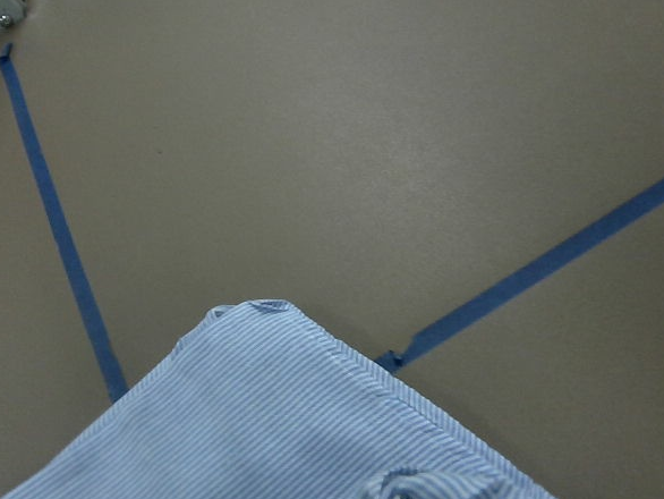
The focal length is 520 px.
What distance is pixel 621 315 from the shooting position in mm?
230

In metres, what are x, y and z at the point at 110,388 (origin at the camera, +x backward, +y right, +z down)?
(-0.262, -0.110, 0.069)

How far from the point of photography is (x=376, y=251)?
26.7 cm

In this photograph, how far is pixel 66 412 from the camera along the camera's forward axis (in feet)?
0.86

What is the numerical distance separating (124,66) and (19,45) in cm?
10.2

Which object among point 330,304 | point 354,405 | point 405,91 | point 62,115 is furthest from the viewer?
point 62,115

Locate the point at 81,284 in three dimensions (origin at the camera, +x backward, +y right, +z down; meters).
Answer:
(-0.293, -0.140, 0.019)

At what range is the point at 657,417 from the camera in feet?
0.69

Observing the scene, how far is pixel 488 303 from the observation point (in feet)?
0.80

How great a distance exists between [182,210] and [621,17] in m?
0.28

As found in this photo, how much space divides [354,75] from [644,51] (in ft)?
0.53

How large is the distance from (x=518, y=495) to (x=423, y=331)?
0.258 feet

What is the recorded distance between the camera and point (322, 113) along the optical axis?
313mm

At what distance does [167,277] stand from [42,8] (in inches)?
11.02

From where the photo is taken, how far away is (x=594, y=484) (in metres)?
0.20

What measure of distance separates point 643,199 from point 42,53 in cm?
40.9

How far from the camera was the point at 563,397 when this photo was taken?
0.22 metres

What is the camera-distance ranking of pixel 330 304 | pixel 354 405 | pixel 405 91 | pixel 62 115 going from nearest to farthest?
pixel 354 405 → pixel 330 304 → pixel 405 91 → pixel 62 115

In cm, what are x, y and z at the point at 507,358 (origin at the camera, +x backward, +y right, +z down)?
(-23.2, 7.8, 4.9)

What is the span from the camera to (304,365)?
0.762 feet

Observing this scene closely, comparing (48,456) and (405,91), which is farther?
(405,91)

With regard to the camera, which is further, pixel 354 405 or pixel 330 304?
pixel 330 304

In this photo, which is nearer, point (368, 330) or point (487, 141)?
point (368, 330)
